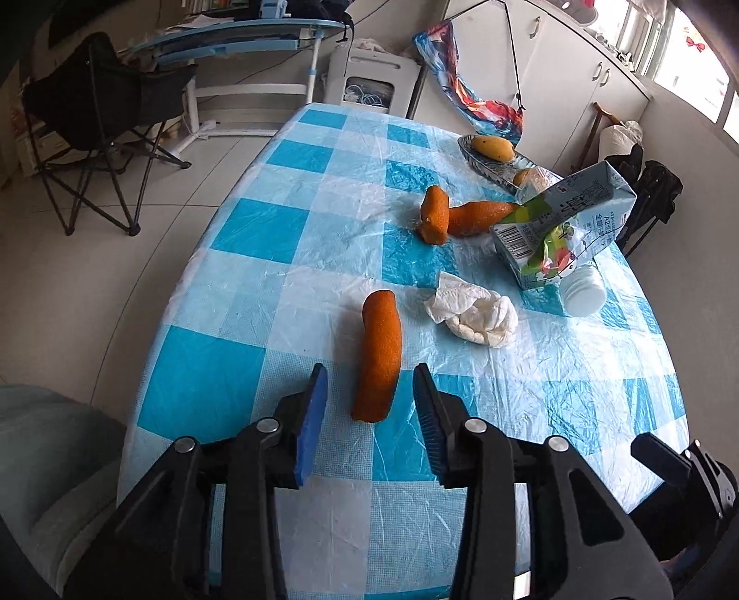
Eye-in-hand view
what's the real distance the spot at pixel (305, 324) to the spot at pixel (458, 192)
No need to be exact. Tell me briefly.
Approximately 208 mm.
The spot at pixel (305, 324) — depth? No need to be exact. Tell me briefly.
Around 145 mm.
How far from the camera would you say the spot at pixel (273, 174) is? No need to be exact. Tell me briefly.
Close to 218 mm.
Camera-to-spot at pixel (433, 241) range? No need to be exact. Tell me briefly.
Estimated at 198 mm.
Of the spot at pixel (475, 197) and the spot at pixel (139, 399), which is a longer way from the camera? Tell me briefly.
The spot at pixel (475, 197) lies farther out.
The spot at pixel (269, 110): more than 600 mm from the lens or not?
yes
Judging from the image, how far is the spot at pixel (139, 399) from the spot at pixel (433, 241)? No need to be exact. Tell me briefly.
I'd say 207 mm.
